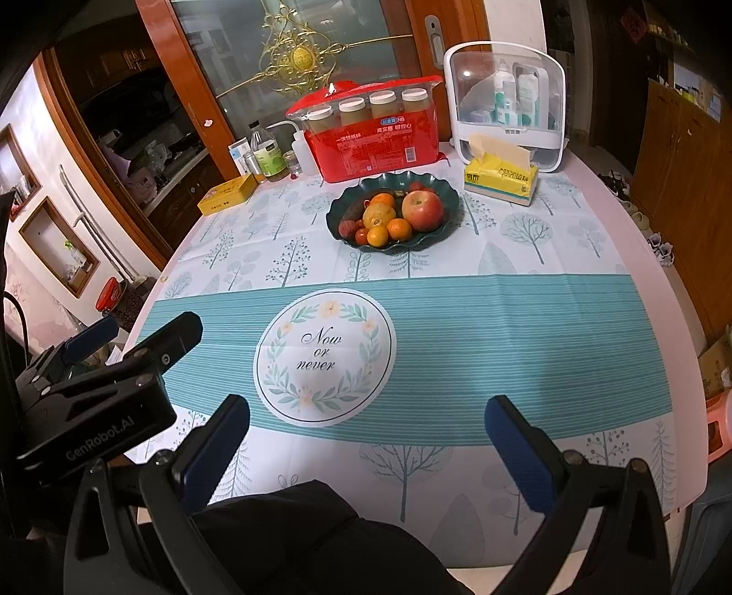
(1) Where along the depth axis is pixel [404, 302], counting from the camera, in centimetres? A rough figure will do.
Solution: 38 cm.
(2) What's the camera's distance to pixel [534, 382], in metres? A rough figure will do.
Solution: Approximately 0.27 m.
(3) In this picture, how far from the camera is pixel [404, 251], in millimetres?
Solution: Pixel [404, 251] sits about 436 mm away.
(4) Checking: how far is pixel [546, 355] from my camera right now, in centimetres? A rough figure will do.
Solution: Estimated at 29 cm.
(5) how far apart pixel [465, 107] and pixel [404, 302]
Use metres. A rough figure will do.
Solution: About 0.45 m.
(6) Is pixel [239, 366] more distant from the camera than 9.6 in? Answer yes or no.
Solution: yes
